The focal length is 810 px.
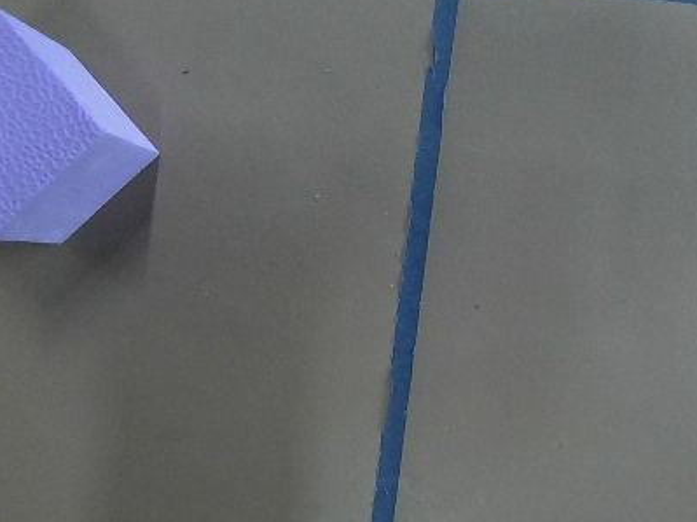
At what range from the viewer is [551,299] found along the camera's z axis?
34.8 cm

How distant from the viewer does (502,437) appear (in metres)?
0.350

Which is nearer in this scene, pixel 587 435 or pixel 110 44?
pixel 587 435

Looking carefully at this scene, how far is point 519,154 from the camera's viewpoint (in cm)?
35.0

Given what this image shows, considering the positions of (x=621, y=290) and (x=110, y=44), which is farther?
(x=110, y=44)

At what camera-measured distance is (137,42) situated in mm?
369

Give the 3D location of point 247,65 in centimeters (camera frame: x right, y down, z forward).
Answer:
(-4.3, -8.5, 36.4)

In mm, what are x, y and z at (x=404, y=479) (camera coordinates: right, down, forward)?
(25, 97, 354)

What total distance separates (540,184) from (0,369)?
253 millimetres

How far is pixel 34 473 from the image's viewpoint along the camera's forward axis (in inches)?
14.66

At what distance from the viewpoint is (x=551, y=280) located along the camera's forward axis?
348 mm

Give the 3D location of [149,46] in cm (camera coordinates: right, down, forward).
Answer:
(-8.6, -9.3, 36.9)

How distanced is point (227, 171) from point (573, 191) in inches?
5.97

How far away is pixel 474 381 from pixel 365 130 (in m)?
0.120

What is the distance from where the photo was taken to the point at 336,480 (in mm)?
357

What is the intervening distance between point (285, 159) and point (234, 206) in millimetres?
30

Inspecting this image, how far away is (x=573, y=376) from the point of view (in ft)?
1.137

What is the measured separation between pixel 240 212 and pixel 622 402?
188mm

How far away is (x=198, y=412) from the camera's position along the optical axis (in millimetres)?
365

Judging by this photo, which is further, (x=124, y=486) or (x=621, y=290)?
(x=124, y=486)

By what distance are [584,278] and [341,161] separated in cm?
11.8
